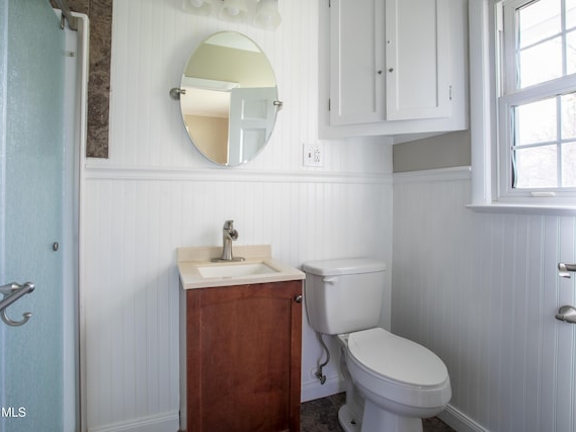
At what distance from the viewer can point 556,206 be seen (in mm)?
1128

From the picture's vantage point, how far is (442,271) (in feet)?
5.39

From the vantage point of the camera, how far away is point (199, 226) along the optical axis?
1.57 m

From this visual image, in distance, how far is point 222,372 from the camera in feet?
4.04

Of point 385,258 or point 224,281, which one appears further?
point 385,258

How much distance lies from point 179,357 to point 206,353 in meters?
0.43

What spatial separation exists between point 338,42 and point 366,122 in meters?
0.47

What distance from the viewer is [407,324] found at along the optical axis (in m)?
1.87

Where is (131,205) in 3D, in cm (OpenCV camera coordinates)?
(-70, -4, 147)

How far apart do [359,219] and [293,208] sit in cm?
43

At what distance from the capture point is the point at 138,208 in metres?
1.48

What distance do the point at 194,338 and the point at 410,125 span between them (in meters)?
1.34

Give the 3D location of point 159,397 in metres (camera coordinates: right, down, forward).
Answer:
(-0.60, 0.85, 1.53)

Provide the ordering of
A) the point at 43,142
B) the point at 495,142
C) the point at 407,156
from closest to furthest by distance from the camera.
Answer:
the point at 43,142 < the point at 495,142 < the point at 407,156

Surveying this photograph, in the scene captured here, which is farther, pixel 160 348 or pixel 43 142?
pixel 160 348

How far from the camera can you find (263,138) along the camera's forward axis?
1664mm

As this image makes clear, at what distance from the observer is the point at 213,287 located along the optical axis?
1.19 meters

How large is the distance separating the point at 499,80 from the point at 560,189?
53cm

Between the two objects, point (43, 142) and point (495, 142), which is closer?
point (43, 142)

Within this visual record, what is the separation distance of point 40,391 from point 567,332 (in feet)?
5.92

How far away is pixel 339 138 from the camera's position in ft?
5.74

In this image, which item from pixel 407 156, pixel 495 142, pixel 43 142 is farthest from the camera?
pixel 407 156

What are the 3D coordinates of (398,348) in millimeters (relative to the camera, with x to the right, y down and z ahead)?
(489, 587, 1421)
